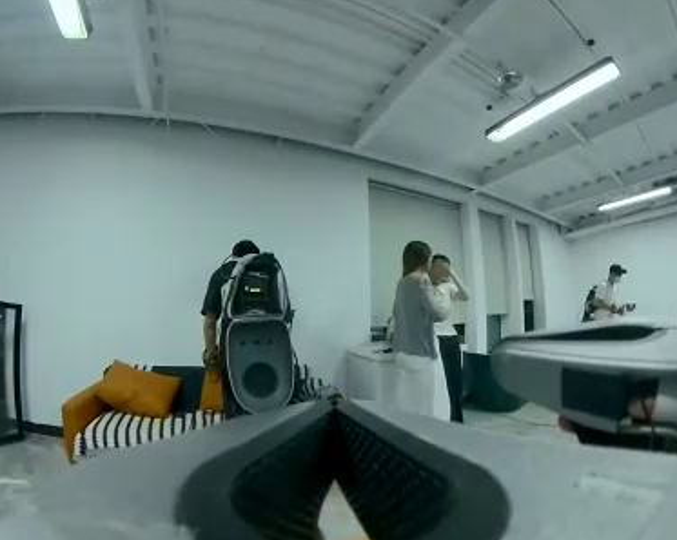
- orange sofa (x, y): 122,395
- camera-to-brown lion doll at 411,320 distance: no brown lion doll in view
